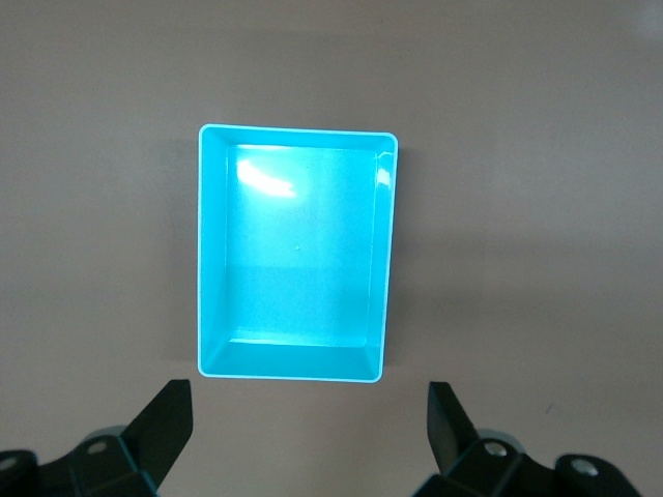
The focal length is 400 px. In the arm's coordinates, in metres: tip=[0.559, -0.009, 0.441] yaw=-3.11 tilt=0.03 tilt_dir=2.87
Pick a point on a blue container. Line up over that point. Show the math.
Blue container: at (382, 250)
Where the gripper would land: (319, 265)
Gap right in the picture ≈ 0.088 m
Gap up in the picture ≈ 0.027 m
Picture right, in the arm's axes = (cos(yaw), sin(yaw)) = (cos(-3.11), sin(-3.11)) = (-1.000, -0.032)
Picture up, in the arm's axes = (-sin(yaw), cos(yaw)) = (0.032, -1.000)
Move = gap right * picture right + gap up * picture up = 0.088 * (-1.000, -0.032) + 0.027 * (0.032, -1.000) = (-0.087, -0.030) m
Goal = tip + move = (0.559, -0.009) + (-0.087, -0.030) = (0.472, -0.039) m
Length of the move = sqrt((-0.087)^2 + (-0.030)^2) = 0.092 m
Lined up before the move (within 0.02 m)? 0.092 >= 0.02, so no
